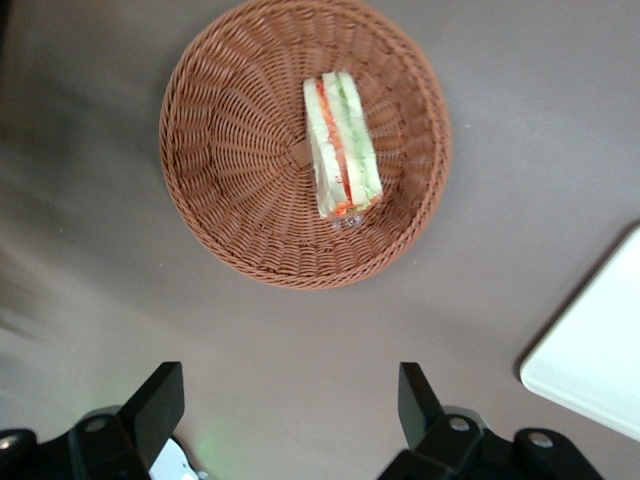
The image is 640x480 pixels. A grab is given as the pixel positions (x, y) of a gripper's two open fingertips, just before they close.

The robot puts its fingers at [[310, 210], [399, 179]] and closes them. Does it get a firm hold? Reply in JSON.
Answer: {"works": true}

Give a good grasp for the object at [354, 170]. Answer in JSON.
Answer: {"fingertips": [[301, 166], [398, 158]]}

